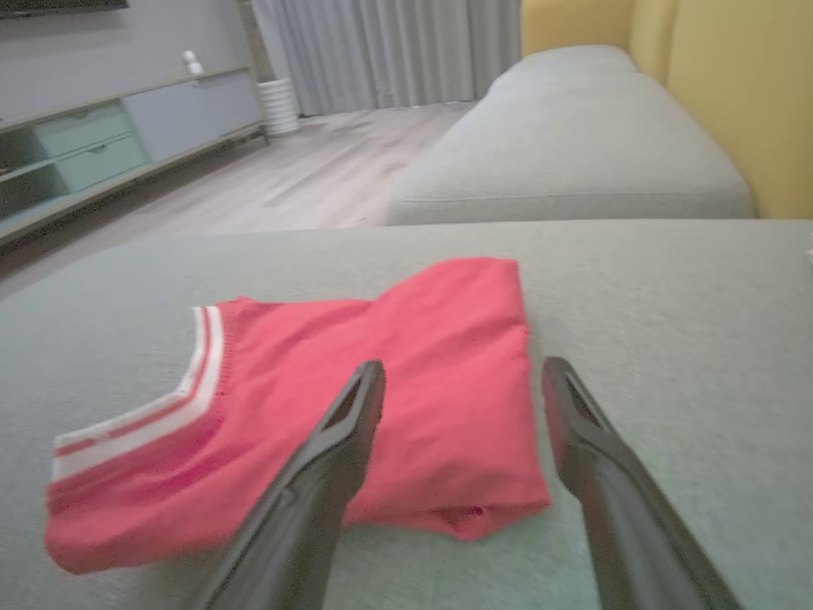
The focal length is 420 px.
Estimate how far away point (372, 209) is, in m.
1.632
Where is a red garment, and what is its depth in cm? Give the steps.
Position in the image: (164, 473)
Edge pixels: (55, 450), (530, 391)
Size in the image = sqrt((530 - 55)^2 + (450 - 391)^2) = 479 px
True size: about 20.3 cm
Depth = focal length * true size / size in the image = 420 * 20.3 / 479 = 17.8 cm
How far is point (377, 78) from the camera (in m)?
3.510
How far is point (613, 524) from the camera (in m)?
0.067
